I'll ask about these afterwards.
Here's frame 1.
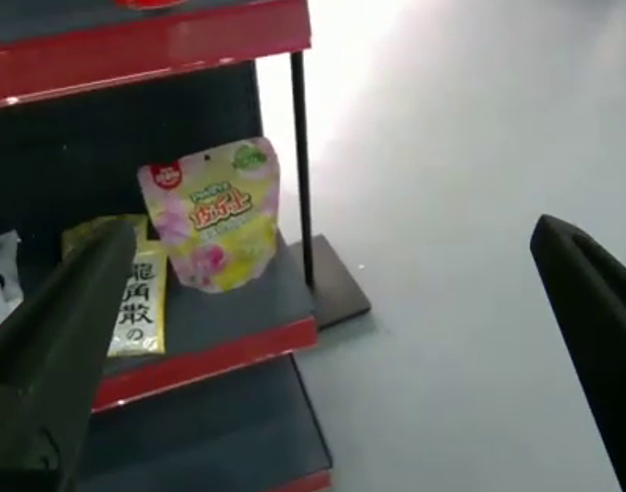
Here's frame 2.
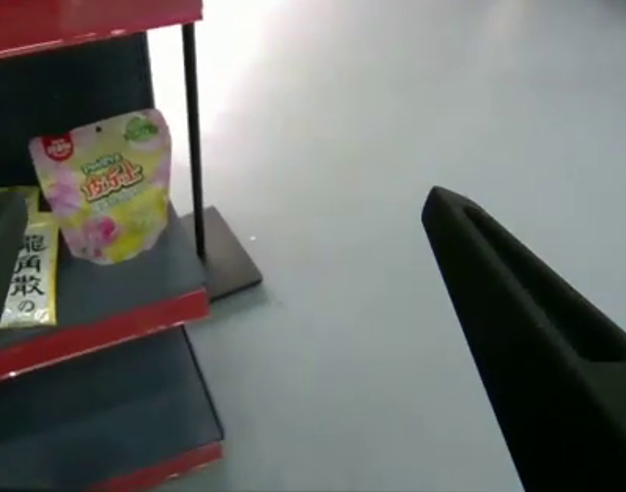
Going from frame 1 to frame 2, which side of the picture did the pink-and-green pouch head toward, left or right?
Left.
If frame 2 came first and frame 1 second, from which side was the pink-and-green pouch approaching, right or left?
Left.
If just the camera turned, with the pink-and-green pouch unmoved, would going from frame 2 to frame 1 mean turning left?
Yes.
